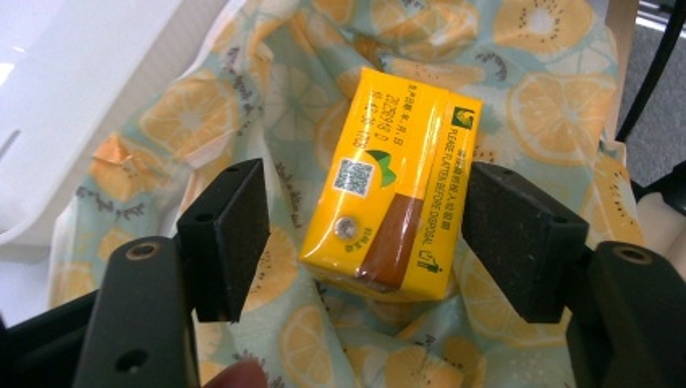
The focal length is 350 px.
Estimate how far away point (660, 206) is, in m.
0.34
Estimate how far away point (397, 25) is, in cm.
18.6
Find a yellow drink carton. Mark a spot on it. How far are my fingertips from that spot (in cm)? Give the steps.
Where the fingertips would meet: at (358, 179), depth: about 10.8 cm
Yellow drink carton: at (387, 219), depth: about 9.6 cm
Forward = object depth - fingertip depth = 9.6 - 10.8 = -1.2 cm
Right of the fingertips: about 0.7 cm
Down from the fingertips: about 1.1 cm
Total distance = sqrt(forward^2 + right^2 + down^2) = sqrt((-1.2)^2 + 0.7^2 + 1.1^2) = 1.8 cm
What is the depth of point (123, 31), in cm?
23.5
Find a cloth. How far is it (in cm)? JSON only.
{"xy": [518, 52], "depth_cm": 16.9}
